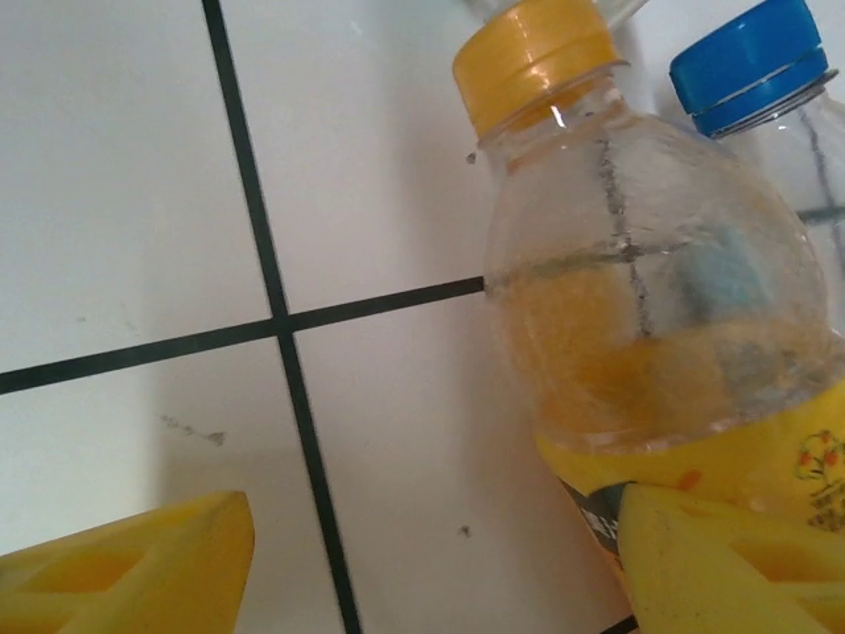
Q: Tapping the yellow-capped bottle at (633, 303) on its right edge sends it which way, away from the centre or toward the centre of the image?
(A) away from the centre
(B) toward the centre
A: B
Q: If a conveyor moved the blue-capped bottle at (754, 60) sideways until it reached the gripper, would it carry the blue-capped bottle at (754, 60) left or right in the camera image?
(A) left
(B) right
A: A
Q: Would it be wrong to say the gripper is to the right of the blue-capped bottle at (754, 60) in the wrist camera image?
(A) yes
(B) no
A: A
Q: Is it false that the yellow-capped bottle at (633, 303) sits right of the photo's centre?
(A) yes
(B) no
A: B
